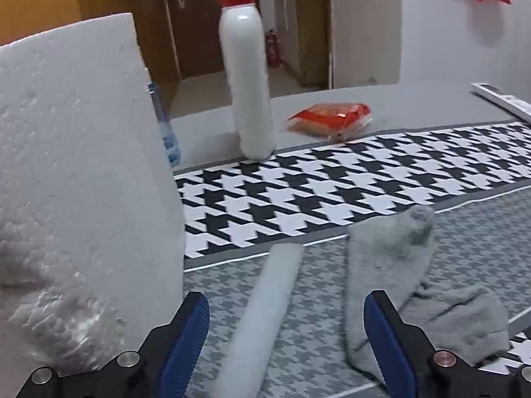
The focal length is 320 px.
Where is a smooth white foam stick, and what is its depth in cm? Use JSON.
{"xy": [235, 388], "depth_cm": 13.1}
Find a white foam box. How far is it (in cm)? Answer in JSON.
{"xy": [27, 212], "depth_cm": 5.5}
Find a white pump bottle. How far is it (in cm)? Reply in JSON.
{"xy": [241, 36], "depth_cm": 22.6}
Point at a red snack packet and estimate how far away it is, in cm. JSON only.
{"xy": [335, 121], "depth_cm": 31.1}
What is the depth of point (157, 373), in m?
0.07
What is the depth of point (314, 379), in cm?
14.1
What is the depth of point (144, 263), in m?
0.13
